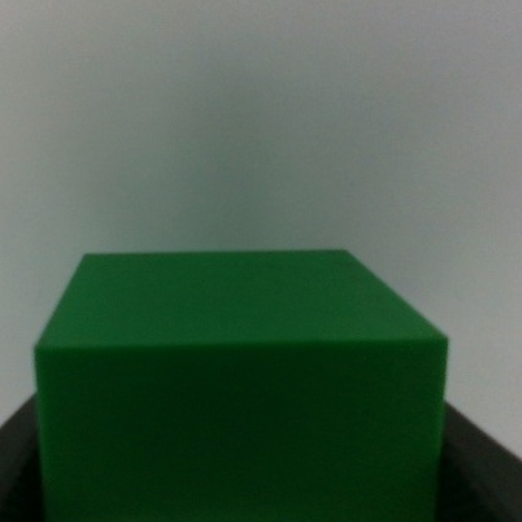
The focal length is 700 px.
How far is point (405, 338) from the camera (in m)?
0.109
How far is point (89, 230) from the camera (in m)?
0.174
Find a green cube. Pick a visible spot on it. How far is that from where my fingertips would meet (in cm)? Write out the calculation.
Where the fingertips would meet: at (235, 466), depth ≈ 11.9 cm
Green cube: at (239, 381), depth ≈ 10.3 cm
Forward = object depth - fingertip depth = 10.3 - 11.9 = -1.6 cm
Right of the fingertips ≈ 0.0 cm
Down from the fingertips ≈ -1.7 cm
Total distance = √(forward² + right² + down²) = √((-1.6)² + 0.0² + (-1.7)²) = 2.3 cm
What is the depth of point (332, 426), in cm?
10.6
